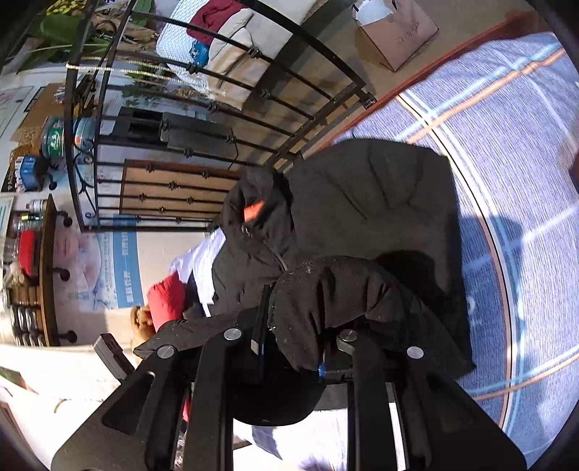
[request] Are the camera and the point at (100,260) separated by more than 60 cm? Return a boolean.
[reply] True
[request] If I'm looking through this camera, how far away is the point at (400,126)? In cm, please. Answer in a sentence.
[reply] Looking through the camera, the point at (400,126) is about 22.9 cm away.
[request] Which is nearest the camera out of the point at (171,205) and the point at (150,298)? Answer in a sentence.
[reply] Between the point at (171,205) and the point at (150,298), the one that comes first in depth is the point at (150,298).
[request] How far from the camera would you say the point at (251,176) is? In cm, please. Answer in a sentence.
[reply] Relative to the camera, the point at (251,176) sits at a depth of 38.2 cm.
[request] Which of the point at (224,350) and the point at (122,224) is at the greater distance from the camera? Answer in a sentence.
[reply] Out of the point at (224,350) and the point at (122,224), the one further from the camera is the point at (122,224).
[request] How distant is the point at (122,224) from the point at (150,298)? In cm, please. Answer in a sentence.
[reply] The point at (122,224) lies at a distance from the point at (150,298) of about 83.1 cm.
[request] Taking depth into account, what's the distance between the point at (100,260) and the point at (171,205)? In cm, please. Answer in a sentence.
[reply] The straight-line distance between the point at (100,260) and the point at (171,205) is 55.1 cm.
